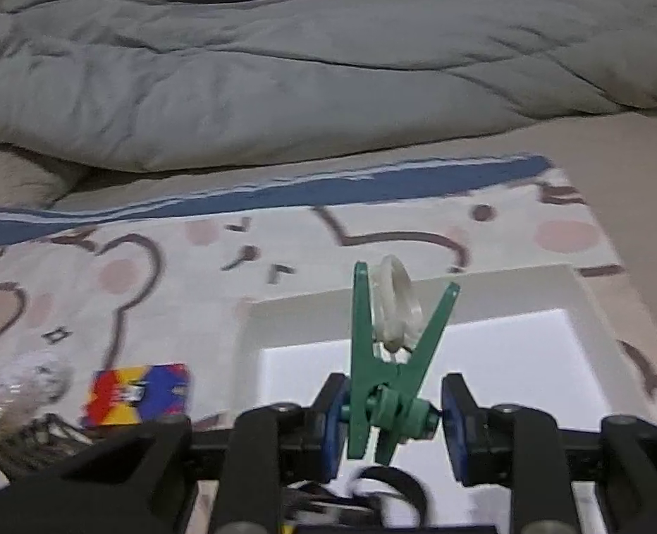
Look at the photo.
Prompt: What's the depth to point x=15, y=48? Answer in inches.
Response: About 27.0 in.

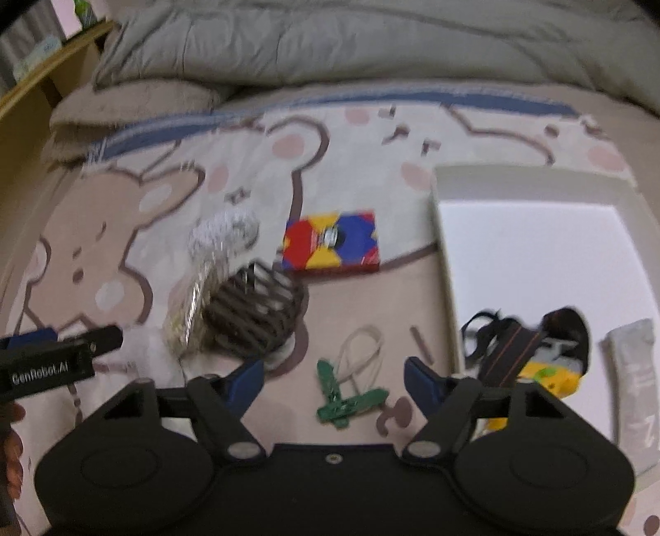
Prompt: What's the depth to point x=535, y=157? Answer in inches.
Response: About 12.8 in.

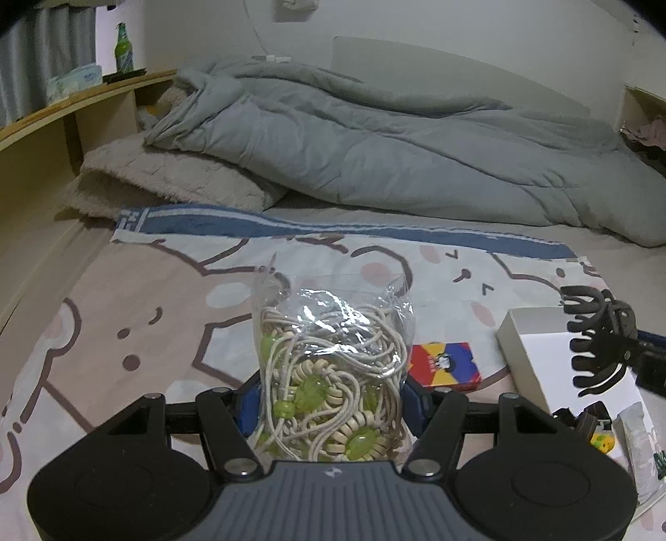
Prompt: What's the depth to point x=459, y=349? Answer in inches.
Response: About 14.1 in.

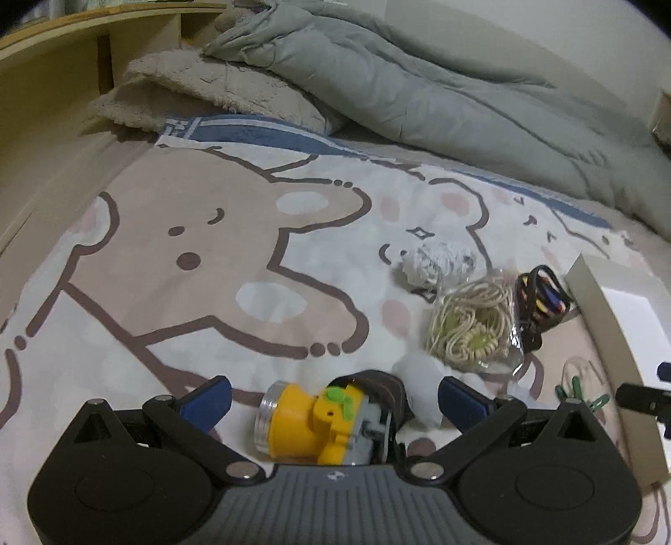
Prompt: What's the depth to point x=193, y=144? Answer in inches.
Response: About 16.4 in.

